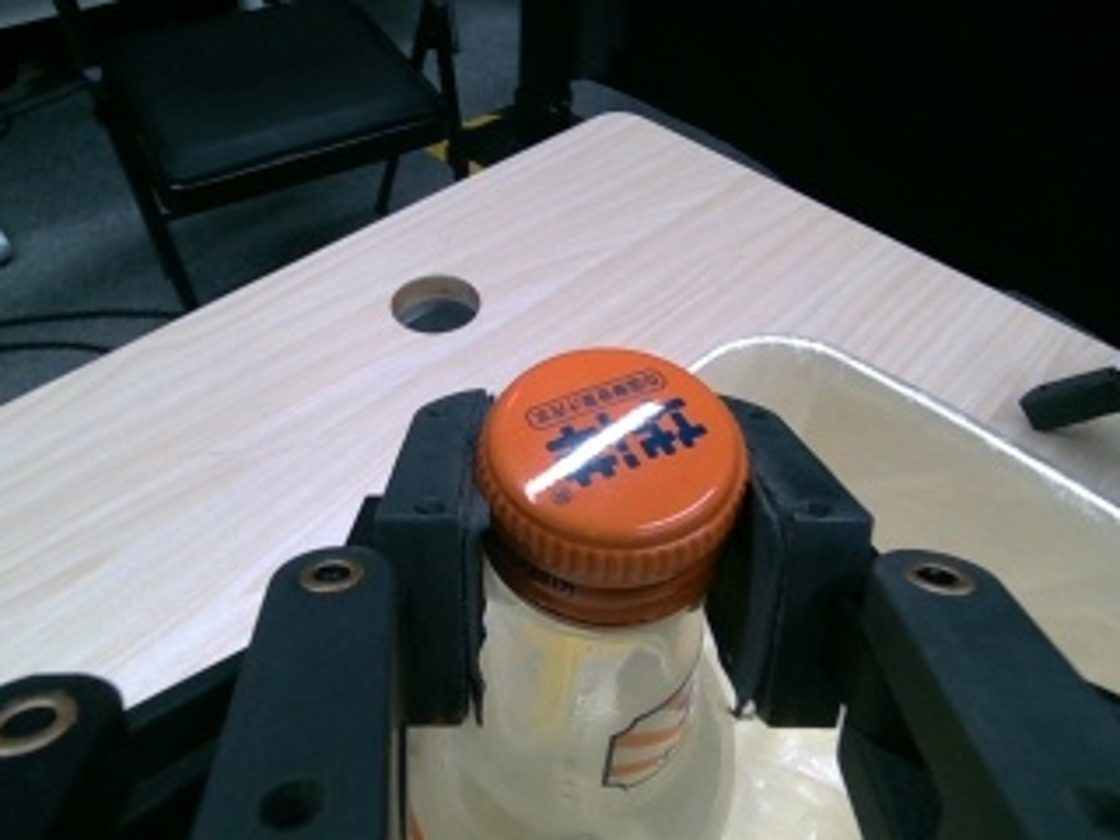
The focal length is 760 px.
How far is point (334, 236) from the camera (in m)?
1.511
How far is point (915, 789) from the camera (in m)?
0.067
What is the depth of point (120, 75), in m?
1.029
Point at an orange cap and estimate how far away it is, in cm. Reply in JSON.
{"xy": [614, 446], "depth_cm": 8.6}
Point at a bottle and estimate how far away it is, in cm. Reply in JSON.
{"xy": [596, 754], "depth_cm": 9.6}
